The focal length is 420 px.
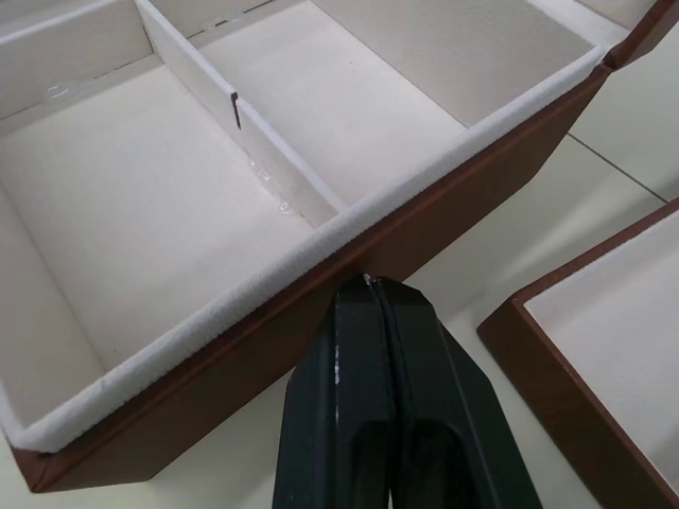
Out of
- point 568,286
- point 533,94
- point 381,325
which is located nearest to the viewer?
point 381,325

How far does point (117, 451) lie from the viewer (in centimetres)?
7.8

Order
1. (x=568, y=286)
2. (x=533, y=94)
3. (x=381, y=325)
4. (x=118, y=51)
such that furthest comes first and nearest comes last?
(x=118, y=51), (x=568, y=286), (x=533, y=94), (x=381, y=325)

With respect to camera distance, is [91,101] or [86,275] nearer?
[86,275]

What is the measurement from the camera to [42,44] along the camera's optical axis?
0.156 metres

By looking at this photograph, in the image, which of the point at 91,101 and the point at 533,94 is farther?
the point at 91,101

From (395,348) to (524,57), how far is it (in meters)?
0.125

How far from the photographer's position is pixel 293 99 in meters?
0.184

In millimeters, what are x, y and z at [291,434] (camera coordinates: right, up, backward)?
(-7, -27, -61)

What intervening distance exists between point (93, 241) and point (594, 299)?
6.96 inches

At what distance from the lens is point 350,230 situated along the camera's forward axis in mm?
90

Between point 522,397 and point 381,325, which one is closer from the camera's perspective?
point 381,325

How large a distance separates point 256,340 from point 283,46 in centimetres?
16.3

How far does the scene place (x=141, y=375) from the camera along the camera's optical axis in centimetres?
7.3

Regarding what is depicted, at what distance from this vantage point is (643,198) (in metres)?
0.169

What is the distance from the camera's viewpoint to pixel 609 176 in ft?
0.569

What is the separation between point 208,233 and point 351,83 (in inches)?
3.82

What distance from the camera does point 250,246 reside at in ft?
0.493

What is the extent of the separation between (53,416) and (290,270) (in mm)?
46

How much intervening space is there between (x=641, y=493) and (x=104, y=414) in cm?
12.2

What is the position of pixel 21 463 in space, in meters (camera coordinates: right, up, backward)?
(-0.053, -0.036, -0.069)

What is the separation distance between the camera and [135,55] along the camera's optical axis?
0.593 ft

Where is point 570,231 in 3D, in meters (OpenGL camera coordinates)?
(0.089, 0.008, -0.158)
